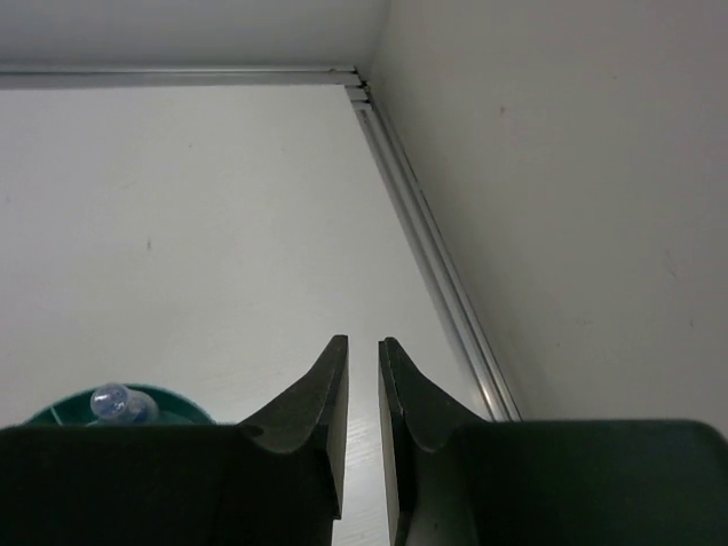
> Check whether the spot at pixel 200,474 lies at a greater depth than the spot at pixel 323,269. Return JSON.
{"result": false}
> Check whether the spot at pixel 237,339 lies at a greater depth than the spot at pixel 324,418. Return JSON.
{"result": true}
> Estimate the camera's range to the spot at pixel 116,247. (in m) Return JSON.
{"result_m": 0.433}
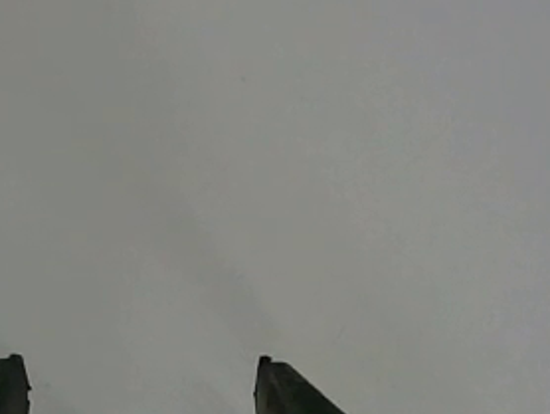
> Check whether the spot at pixel 414,411 lies at a greater depth than the spot at pixel 52,327. Return JSON.
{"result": true}
> Estimate the camera's range to the spot at pixel 250,310. (in m) Return JSON.
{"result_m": 0.370}
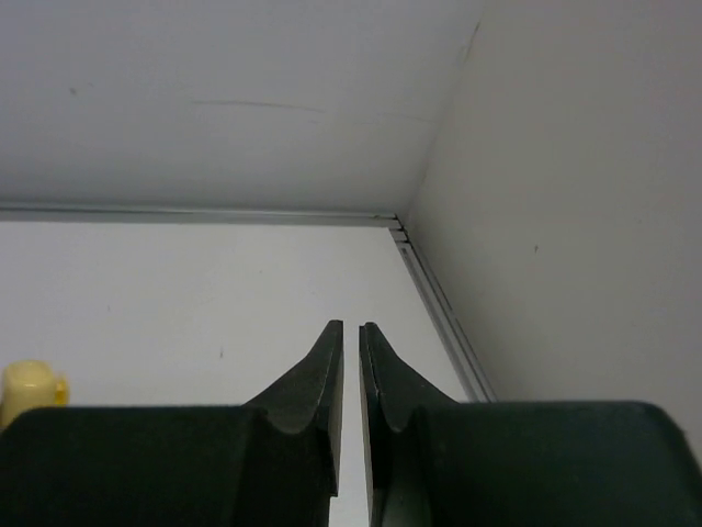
> Check whether the spot at pixel 114,396 lies at a greater depth than the spot at pixel 148,295. Return JSON.
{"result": false}
> Estimate the camera's range to the spot at pixel 95,254. (in m) Return JSON.
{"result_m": 0.516}
